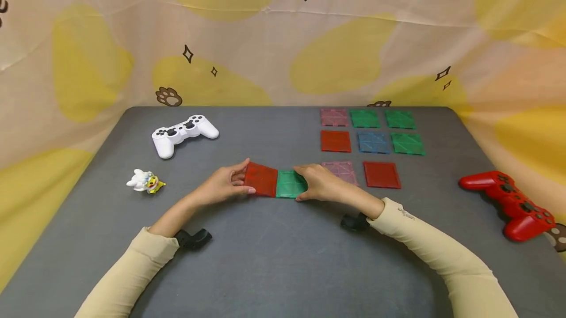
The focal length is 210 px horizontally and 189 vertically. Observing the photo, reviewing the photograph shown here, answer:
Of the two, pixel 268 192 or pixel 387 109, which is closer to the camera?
pixel 268 192

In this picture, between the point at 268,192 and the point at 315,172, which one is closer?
the point at 315,172

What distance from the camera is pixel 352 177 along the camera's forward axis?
1.624ft

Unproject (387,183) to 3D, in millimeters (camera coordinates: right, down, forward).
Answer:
(235, 63, 484)

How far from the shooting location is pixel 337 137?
1.864 feet

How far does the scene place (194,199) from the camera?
14.33 inches

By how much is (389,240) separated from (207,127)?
51.4 cm

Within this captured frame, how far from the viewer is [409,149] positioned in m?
0.54

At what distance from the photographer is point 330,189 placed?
0.37 m

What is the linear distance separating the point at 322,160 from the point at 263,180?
160 mm

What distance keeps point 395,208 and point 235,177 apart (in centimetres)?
31.0

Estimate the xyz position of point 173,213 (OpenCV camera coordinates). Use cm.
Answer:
(-18.5, 10.0, 34.4)

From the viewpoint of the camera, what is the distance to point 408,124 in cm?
60.0

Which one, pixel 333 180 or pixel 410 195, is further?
pixel 410 195

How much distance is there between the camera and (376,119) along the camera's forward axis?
61.5 cm

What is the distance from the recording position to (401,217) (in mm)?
331

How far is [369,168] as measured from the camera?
20.14 inches

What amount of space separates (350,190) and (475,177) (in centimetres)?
33.3

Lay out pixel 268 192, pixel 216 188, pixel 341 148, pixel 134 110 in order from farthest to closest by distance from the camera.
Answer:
pixel 134 110 > pixel 341 148 > pixel 268 192 > pixel 216 188

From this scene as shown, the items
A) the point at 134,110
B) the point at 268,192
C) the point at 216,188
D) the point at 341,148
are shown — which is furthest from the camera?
the point at 134,110

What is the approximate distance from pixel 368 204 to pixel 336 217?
0.11 metres

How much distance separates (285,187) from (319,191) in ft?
0.36

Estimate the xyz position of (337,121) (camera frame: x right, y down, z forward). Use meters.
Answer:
(0.150, -0.120, 0.609)
